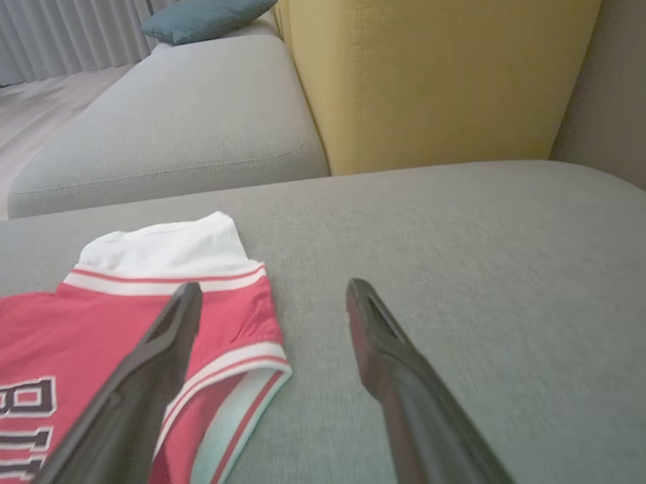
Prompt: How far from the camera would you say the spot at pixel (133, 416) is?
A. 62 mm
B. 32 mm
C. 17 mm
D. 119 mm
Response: A

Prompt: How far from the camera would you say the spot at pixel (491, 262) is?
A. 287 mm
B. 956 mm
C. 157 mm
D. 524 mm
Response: A

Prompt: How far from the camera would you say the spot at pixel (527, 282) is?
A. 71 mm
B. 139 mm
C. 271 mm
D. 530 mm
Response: C

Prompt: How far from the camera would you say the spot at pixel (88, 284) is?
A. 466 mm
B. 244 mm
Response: B

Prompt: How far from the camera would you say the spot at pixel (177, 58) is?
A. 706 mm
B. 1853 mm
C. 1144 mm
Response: C

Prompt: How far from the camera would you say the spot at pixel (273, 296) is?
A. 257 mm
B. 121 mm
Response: A

